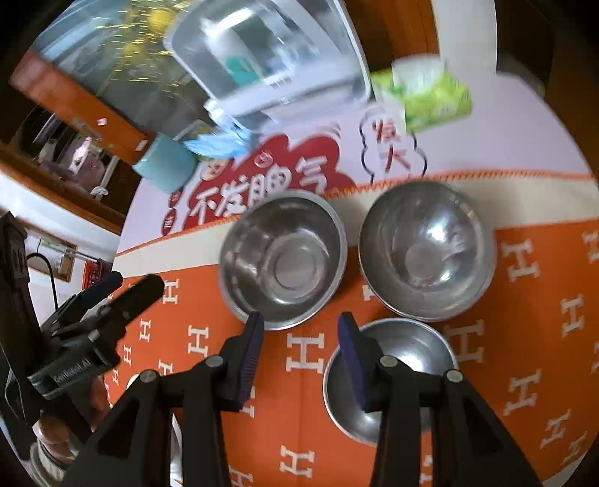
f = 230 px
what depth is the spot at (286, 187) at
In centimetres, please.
32.0 centimetres.

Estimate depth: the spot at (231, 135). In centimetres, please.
36.2 centimetres.

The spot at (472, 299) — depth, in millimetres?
135 millimetres.

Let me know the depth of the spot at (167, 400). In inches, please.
2.4 inches.

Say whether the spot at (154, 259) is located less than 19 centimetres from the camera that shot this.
Nope.

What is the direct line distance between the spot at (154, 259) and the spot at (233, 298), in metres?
0.292 metres.

